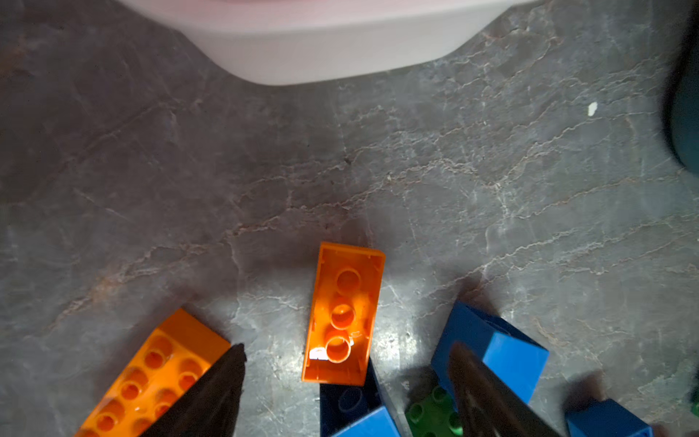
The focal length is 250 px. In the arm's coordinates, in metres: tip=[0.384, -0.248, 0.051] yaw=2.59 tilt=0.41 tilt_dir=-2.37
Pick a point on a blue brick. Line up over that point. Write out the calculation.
Blue brick: pixel (491, 347)
Where the gripper would land: (338, 323)
Error right in the picture ≈ 0.068 m
Error up in the picture ≈ -0.006 m
Picture right, in the arm's axes = (cos(yaw), sin(yaw)) = (cos(2.59), sin(2.59)) = (-0.852, 0.524)
Picture up, in the arm's axes = (-sin(yaw), cos(yaw)) = (-0.524, -0.852)
Move = error right · picture right + error up · picture up = 0.068 · (-0.852, 0.524) + (-0.006) · (-0.524, -0.852) = (-0.055, 0.041) m
New position = tip + move = (0.384, -0.248) + (-0.055, 0.041) = (0.329, -0.207) m
Distance to move = √((-0.055)² + 0.041²) = 0.069 m
Lined up before moving (within 0.02 m)? 0.069 ≥ 0.02, so no
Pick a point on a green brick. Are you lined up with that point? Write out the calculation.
Green brick: pixel (431, 416)
Where the gripper would land: (338, 323)
Error right in the picture ≈ 0.051 m
Error up in the picture ≈ -0.054 m
Picture right, in the arm's axes = (cos(yaw), sin(yaw)) = (cos(2.59), sin(2.59)) = (-0.852, 0.524)
Picture up, in the arm's axes = (-sin(yaw), cos(yaw)) = (-0.524, -0.852)
Move = error right · picture right + error up · picture up = 0.051 · (-0.852, 0.524) + (-0.054) · (-0.524, -0.852) = (-0.015, 0.073) m
New position = tip + move = (0.384, -0.248) + (-0.015, 0.073) = (0.369, -0.175) m
Distance to move = √((-0.015)² + 0.073²) = 0.075 m
Lined up (within 0.02 m)? 0.075 ≥ 0.02, so no
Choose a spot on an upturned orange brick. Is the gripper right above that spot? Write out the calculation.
Upturned orange brick: pixel (342, 314)
Where the gripper would land: (338, 323)
Error right in the picture ≈ 0.002 m
Error up in the picture ≈ 0.003 m
Picture right, in the arm's axes = (cos(yaw), sin(yaw)) = (cos(2.59), sin(2.59)) = (-0.852, 0.524)
Picture up, in the arm's axes = (-sin(yaw), cos(yaw)) = (-0.524, -0.852)
Move = error right · picture right + error up · picture up = 0.002 · (-0.852, 0.524) + 0.003 · (-0.524, -0.852) = (-0.003, -0.002) m
New position = tip + move = (0.384, -0.248) + (-0.003, -0.002) = (0.381, -0.250) m
Distance to move = √((-0.003)² + (-0.002)²) = 0.004 m
Lined up (within 0.02 m)? 0.004 < 0.02, so yes
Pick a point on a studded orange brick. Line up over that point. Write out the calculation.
Studded orange brick: pixel (151, 374)
Where the gripper would land: (338, 323)
Error right in the picture ≈ -0.082 m
Error up in the picture ≈ -0.014 m
Picture right, in the arm's axes = (cos(yaw), sin(yaw)) = (cos(2.59), sin(2.59)) = (-0.852, 0.524)
Picture up, in the arm's axes = (-sin(yaw), cos(yaw)) = (-0.524, -0.852)
Move = error right · picture right + error up · picture up = -0.082 · (-0.852, 0.524) + (-0.014) · (-0.524, -0.852) = (0.077, -0.031) m
New position = tip + move = (0.384, -0.248) + (0.077, -0.031) = (0.461, -0.279) m
Distance to move = √(0.077² + (-0.031)²) = 0.083 m
Lined up before moving (within 0.02 m)? 0.083 ≥ 0.02, so no
